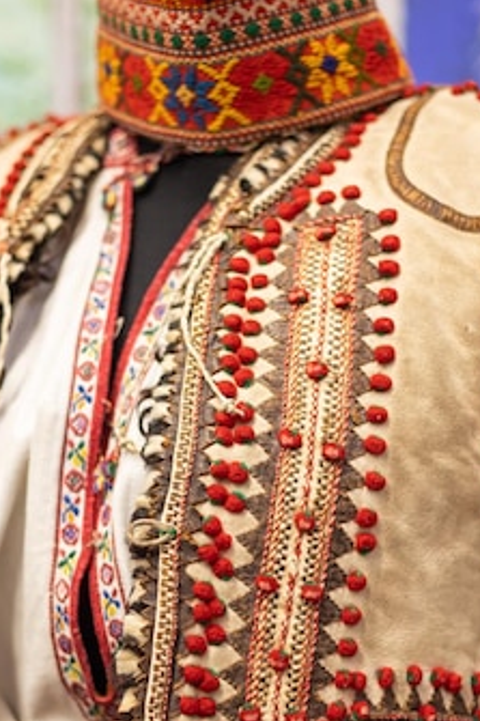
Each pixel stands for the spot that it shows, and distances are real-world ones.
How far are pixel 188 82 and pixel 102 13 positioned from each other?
0.11 metres

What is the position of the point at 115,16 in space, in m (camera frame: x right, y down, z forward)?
(-0.10, -0.28, 1.26)

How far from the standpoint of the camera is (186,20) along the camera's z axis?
1204 mm

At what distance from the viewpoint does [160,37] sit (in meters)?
1.22

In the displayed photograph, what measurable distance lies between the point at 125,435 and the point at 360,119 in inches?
13.3

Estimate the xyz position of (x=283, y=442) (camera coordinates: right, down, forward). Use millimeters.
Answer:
(30, 57, 1048)

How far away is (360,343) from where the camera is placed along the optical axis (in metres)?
1.08

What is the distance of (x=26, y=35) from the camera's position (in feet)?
6.10

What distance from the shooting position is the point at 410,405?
1.06 meters

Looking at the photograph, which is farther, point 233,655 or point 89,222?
point 89,222

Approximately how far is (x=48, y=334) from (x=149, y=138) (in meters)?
0.20

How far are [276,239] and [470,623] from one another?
0.32 m

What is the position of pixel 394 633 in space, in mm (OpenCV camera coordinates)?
(108, 190, 1034)

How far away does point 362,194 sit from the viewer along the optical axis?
1150 millimetres

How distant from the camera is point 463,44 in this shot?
5.14 feet

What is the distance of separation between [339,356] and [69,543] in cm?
25

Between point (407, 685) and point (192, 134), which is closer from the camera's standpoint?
point (407, 685)

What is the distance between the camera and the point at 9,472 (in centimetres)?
115

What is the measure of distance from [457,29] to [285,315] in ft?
1.95

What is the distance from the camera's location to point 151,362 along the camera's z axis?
1.13m
